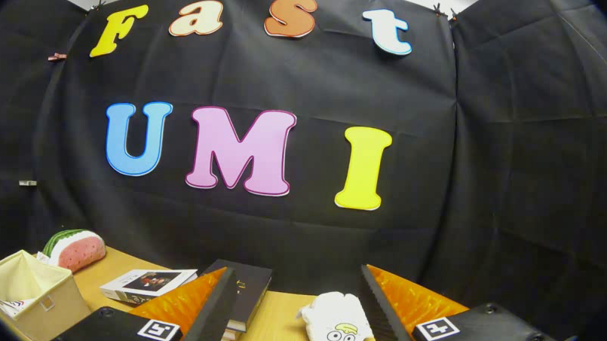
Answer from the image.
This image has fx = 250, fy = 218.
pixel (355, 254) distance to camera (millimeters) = 822
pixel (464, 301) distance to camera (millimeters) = 627
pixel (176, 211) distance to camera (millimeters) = 798
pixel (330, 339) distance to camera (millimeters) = 375
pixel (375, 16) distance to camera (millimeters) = 785
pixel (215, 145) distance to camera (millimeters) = 790
